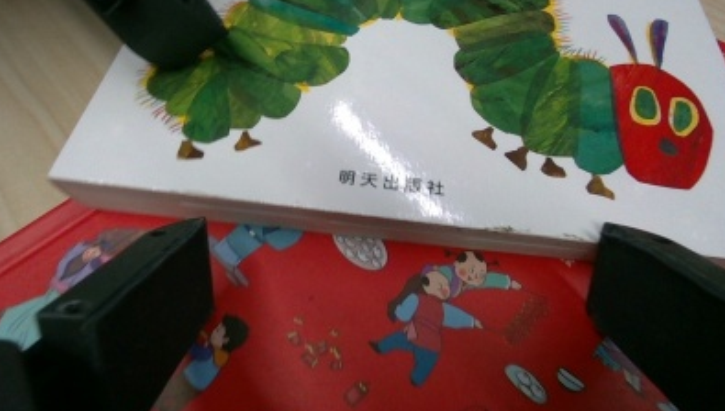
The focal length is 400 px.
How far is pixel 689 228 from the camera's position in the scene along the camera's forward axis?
84 mm

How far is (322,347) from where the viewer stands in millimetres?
92

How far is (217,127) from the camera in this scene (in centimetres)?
9.0

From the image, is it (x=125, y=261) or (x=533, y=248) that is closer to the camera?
(x=125, y=261)

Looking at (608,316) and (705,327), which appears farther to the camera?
(608,316)

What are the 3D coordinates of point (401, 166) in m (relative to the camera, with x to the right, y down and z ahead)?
(0.009, -0.010, 0.098)

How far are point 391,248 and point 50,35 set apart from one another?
0.16 metres

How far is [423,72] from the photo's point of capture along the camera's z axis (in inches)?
4.44

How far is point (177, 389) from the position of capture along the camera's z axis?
0.09m

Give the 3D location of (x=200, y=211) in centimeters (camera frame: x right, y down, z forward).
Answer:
(-3.8, 0.2, 9.4)

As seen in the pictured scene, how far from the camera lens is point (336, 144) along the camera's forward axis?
100mm

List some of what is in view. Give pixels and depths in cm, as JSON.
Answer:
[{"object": "red book", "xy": [412, 349], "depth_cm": 9.2}]

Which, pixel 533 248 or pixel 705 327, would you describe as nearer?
pixel 705 327

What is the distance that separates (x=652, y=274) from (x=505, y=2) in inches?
3.90

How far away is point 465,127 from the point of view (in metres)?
0.10

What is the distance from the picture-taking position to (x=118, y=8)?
0.09 m

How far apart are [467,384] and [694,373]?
4.1 cm

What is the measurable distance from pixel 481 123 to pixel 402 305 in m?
0.05
